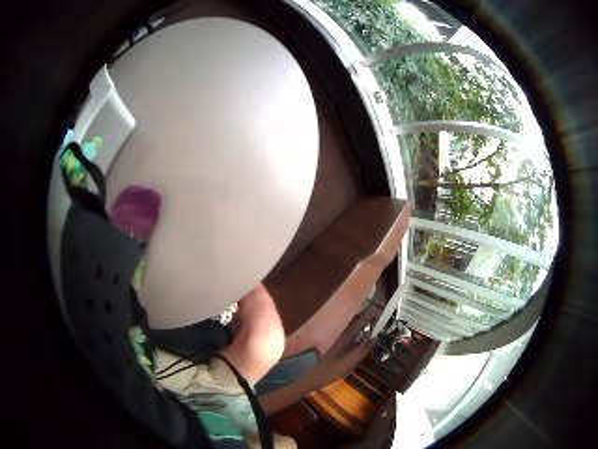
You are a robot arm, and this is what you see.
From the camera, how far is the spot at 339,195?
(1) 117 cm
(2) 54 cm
(1) 117 cm
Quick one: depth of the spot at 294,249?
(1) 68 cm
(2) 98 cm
(2) 98 cm
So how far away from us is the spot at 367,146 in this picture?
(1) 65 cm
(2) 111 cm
(2) 111 cm
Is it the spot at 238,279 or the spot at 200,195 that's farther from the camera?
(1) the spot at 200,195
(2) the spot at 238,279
(2) the spot at 238,279
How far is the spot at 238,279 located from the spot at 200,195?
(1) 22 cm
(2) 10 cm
(1) 22 cm
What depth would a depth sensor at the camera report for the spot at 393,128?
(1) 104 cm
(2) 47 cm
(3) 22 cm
(1) 104 cm
